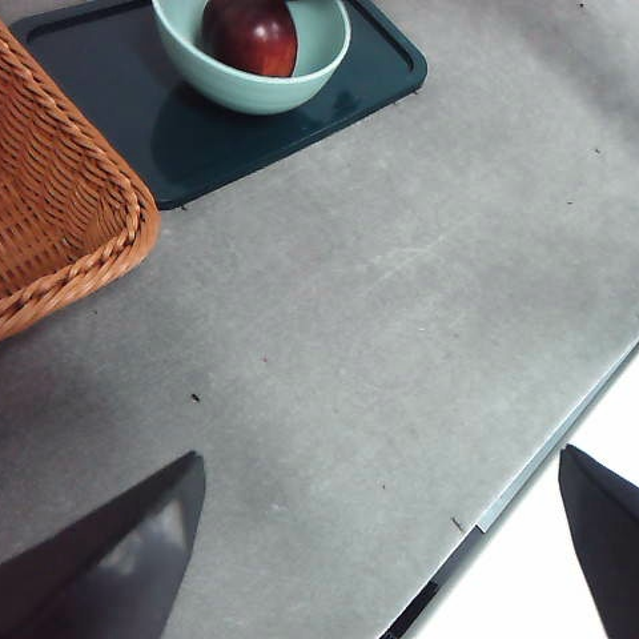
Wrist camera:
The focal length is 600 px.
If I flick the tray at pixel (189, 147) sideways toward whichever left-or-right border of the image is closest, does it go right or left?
left

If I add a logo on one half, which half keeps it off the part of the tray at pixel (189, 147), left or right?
right

